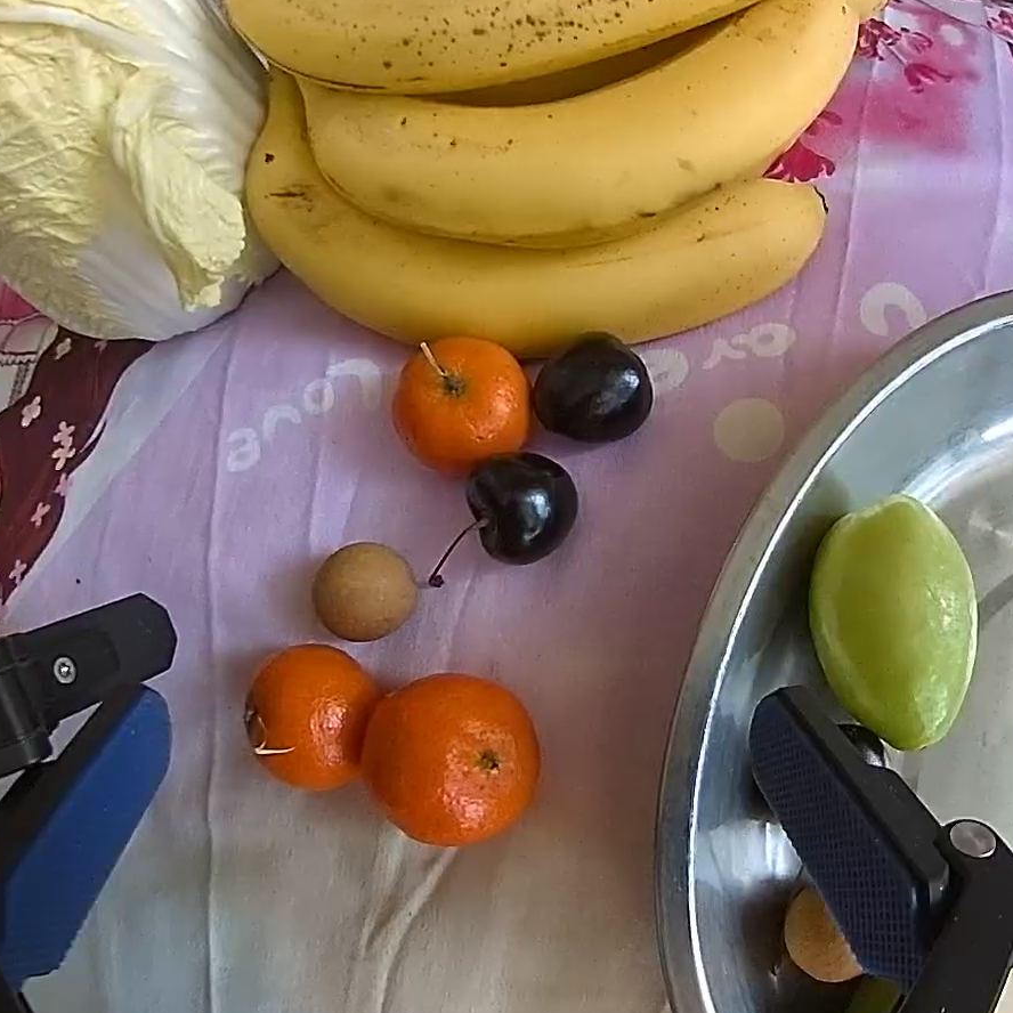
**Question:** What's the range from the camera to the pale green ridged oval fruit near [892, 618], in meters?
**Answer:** 0.117 meters from the camera.

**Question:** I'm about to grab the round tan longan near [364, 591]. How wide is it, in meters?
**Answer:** That'd be about 0.028 meters.

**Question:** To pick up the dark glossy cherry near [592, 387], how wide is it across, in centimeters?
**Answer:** 3.0 centimeters

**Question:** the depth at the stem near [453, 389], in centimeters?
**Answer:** Depth: 17.4 centimeters.

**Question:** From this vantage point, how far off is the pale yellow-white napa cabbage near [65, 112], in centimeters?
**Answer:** 12.8 centimeters from the camera.

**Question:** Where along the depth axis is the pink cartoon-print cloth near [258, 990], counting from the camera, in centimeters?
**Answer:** Close to 15.5 centimeters.

